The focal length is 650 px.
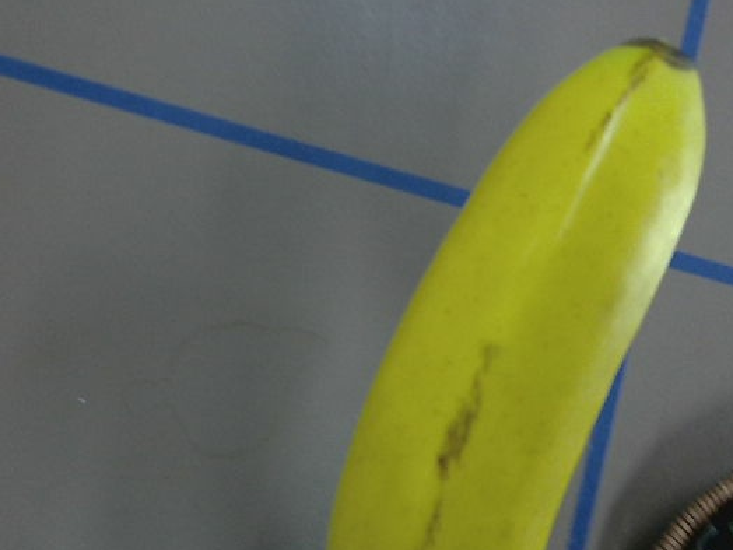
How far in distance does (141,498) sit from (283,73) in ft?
0.77

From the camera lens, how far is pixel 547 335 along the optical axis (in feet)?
0.39

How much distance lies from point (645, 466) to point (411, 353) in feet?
0.93

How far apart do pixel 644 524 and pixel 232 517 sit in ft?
0.72

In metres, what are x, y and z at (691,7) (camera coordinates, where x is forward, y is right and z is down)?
(0.358, 0.182, -0.150)

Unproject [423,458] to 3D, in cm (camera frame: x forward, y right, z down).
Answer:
(12.1, 1.1, 3.4)

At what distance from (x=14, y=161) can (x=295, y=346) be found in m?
0.17

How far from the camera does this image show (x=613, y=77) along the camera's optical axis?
0.423 feet

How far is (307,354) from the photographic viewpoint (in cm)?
34.1

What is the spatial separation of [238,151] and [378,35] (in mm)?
98

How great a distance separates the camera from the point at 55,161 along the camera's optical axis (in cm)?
33.0

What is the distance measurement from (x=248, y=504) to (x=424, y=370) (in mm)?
247

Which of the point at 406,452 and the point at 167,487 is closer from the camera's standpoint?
the point at 406,452

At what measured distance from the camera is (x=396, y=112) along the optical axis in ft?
1.13

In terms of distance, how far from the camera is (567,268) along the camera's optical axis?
0.394 ft

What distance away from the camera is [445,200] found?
347 millimetres

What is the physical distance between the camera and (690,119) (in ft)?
0.43

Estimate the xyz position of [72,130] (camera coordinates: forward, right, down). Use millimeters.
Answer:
(330, -153, -75)

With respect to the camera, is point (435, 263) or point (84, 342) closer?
point (435, 263)

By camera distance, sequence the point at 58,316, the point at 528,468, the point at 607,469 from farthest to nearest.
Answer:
the point at 607,469
the point at 58,316
the point at 528,468

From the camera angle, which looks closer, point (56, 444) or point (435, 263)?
point (435, 263)

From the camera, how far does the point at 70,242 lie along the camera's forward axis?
1.085 feet

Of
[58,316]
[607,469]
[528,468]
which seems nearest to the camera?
[528,468]
